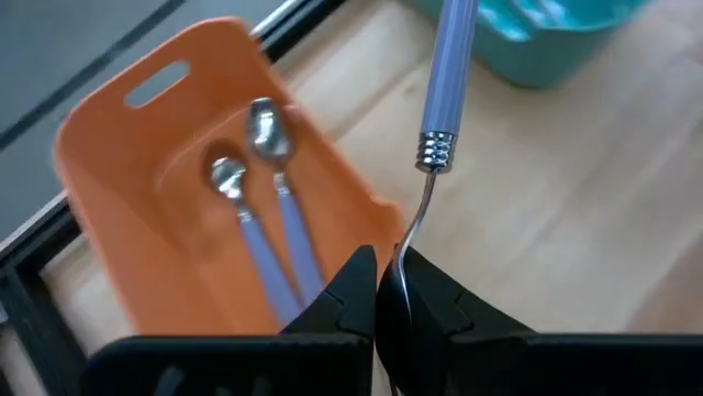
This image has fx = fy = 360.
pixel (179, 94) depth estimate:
25.7 centimetres.
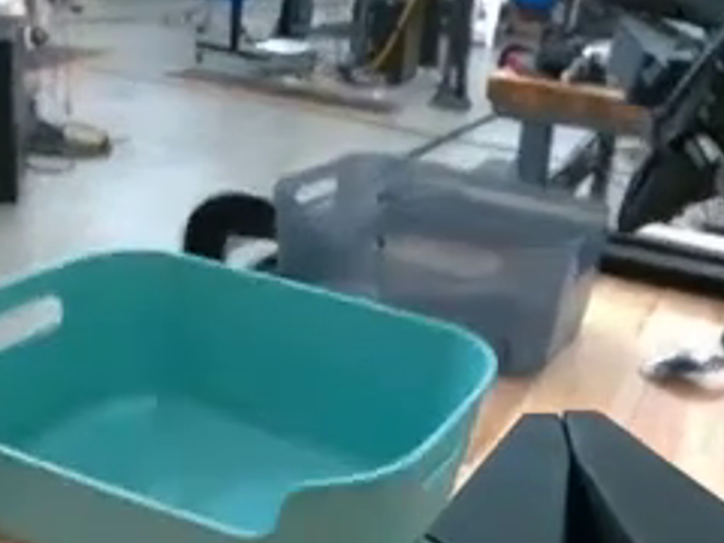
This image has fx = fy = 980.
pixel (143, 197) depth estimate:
358.1 centimetres.
